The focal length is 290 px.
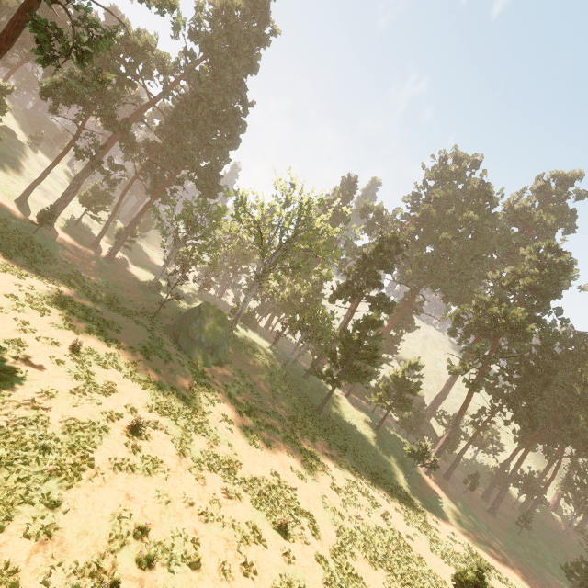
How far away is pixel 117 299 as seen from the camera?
3142 cm

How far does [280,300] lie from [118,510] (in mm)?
42741

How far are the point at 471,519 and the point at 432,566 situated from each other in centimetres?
2057

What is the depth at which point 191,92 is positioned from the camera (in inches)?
1527

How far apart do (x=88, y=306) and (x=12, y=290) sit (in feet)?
17.9

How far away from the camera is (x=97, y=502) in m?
10.1

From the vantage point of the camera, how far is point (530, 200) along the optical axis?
60.6 metres

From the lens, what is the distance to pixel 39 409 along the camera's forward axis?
1188cm

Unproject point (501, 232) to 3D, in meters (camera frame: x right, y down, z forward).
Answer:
(39.95, -11.78, 56.69)

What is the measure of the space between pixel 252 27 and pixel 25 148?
133 feet

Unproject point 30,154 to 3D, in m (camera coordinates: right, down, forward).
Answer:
(-43.03, -22.75, 48.06)

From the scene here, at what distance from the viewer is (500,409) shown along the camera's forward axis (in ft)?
133

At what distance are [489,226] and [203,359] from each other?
175ft

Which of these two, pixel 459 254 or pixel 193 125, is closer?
pixel 193 125

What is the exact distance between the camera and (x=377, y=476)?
30906mm

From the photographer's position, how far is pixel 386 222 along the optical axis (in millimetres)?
57562

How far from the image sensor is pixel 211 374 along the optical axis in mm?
28781

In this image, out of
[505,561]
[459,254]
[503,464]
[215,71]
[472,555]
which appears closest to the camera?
[472,555]

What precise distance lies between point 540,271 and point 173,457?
50024 millimetres

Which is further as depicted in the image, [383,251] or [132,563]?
[383,251]

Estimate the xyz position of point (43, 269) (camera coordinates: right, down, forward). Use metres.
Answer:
(-22.30, -2.17, 26.19)

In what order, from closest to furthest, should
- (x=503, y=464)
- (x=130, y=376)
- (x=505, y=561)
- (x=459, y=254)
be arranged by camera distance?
(x=130, y=376) → (x=505, y=561) → (x=503, y=464) → (x=459, y=254)

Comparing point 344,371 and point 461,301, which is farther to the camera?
point 461,301
